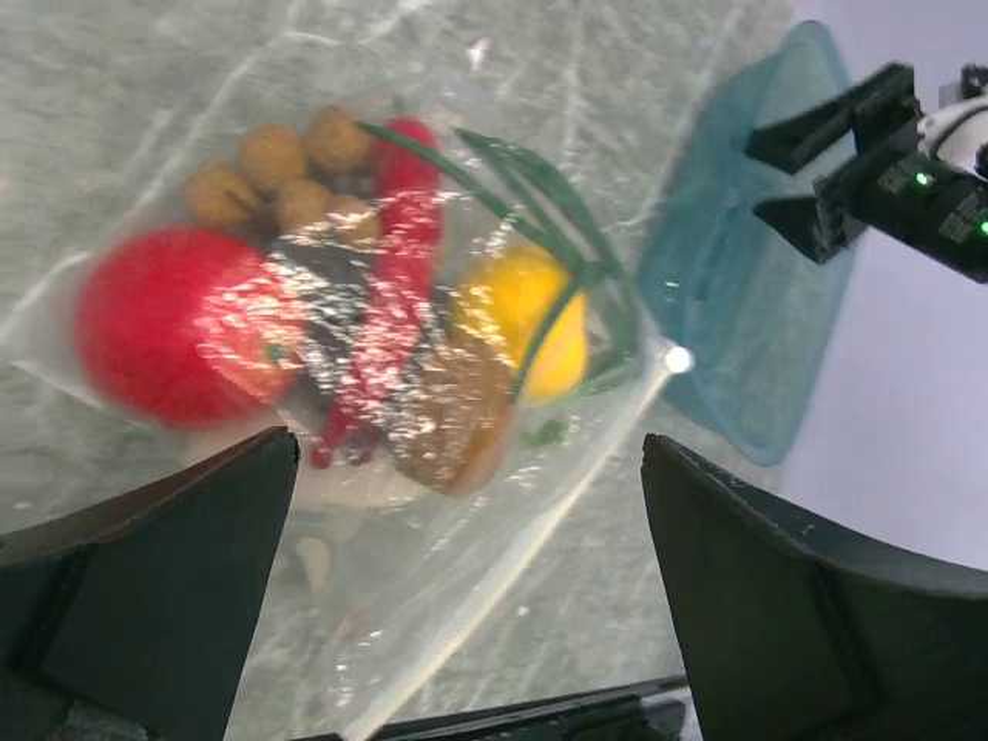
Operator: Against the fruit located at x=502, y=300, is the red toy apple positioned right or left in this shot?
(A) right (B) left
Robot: (B)
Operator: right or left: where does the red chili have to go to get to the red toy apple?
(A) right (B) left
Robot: (B)
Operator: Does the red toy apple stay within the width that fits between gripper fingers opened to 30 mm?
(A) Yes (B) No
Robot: (B)
